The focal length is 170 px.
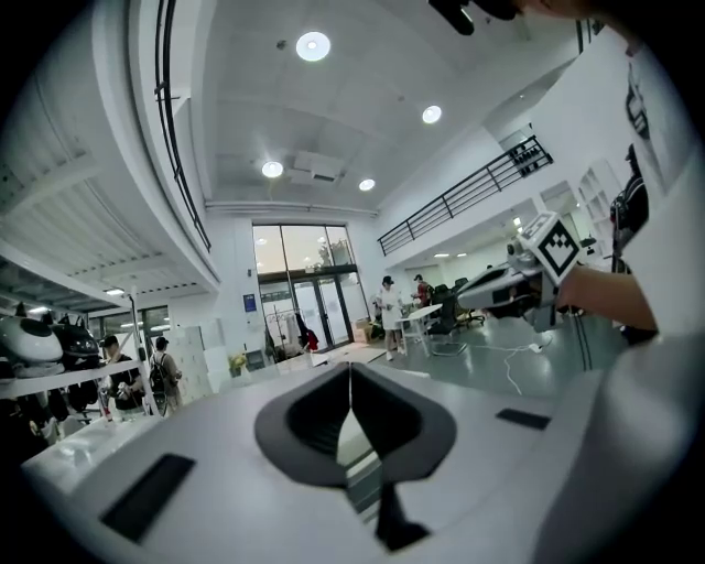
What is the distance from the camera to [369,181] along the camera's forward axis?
462.2 cm

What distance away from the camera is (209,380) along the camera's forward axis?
2565 mm

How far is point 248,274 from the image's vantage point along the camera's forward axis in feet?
12.822

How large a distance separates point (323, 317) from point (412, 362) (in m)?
3.095

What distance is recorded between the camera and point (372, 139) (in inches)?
150.72

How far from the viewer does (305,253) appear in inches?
204.97

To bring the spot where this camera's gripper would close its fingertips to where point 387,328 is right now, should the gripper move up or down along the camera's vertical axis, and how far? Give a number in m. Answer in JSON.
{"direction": "down", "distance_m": 0.862}

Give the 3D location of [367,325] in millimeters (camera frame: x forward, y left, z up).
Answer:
(5117, -543, -1364)

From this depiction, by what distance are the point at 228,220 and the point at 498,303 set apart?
5.433 metres

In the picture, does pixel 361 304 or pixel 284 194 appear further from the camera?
pixel 361 304

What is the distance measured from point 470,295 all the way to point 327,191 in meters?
6.207

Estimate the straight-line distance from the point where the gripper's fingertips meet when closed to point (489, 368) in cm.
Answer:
237.6

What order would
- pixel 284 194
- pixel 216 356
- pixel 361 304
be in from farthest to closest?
pixel 361 304 → pixel 284 194 → pixel 216 356

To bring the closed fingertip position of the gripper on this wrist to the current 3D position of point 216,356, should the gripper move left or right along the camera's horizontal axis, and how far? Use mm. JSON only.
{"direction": "left", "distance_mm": 2878}

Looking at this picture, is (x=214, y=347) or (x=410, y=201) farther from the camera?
(x=410, y=201)

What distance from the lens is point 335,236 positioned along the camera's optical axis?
19.687 feet

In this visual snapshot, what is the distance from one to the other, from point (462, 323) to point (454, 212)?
3.011 metres

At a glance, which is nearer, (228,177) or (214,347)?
(214,347)

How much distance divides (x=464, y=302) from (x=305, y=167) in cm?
504.5

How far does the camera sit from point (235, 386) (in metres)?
1.220

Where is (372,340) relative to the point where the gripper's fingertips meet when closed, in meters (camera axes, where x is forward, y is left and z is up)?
(4.656, -0.670, -1.698)

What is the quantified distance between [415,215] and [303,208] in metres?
3.630

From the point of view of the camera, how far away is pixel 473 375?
1.549 metres

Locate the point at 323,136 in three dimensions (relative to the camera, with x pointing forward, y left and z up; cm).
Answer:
(348.7, 70.2, 384.8)

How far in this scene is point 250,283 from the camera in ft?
12.772

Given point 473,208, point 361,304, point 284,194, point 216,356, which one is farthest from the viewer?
point 361,304

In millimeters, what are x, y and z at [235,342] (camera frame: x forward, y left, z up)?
(3316, 2693, -1401)
